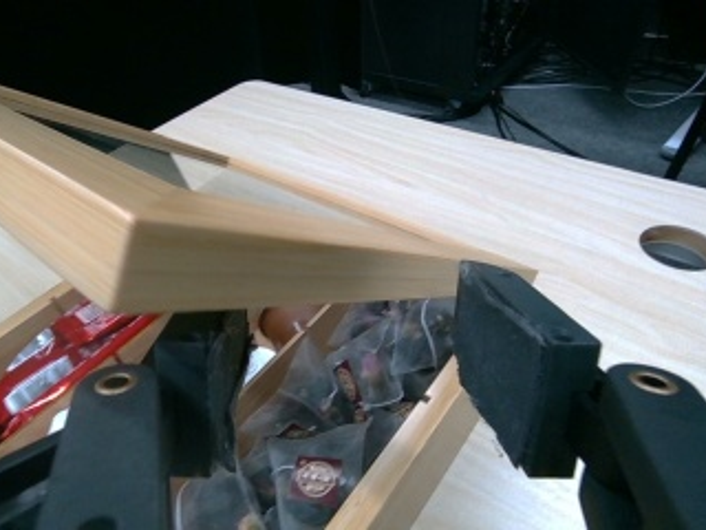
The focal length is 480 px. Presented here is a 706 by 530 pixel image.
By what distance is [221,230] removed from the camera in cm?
6.8

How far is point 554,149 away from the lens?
162.8 cm

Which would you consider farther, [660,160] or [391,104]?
[391,104]

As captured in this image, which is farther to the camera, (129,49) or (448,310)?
(129,49)

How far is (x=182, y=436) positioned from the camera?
0.231ft

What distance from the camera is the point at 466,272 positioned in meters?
0.095

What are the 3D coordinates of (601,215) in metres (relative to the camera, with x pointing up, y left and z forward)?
(0.040, -0.198, 0.403)

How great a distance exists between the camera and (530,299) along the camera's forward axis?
8.5 cm

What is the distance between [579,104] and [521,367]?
6.583ft

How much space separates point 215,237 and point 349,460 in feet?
0.534

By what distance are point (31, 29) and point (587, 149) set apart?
5.116 feet

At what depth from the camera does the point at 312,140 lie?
0.526 meters

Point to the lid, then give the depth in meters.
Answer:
[67, 210], 0.064 meters

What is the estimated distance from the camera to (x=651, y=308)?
1.086 ft

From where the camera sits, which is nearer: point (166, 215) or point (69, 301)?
point (166, 215)

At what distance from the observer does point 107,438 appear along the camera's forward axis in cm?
5.4

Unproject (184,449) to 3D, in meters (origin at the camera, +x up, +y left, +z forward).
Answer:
(-0.028, 0.026, 0.071)

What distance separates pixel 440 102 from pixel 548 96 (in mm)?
424
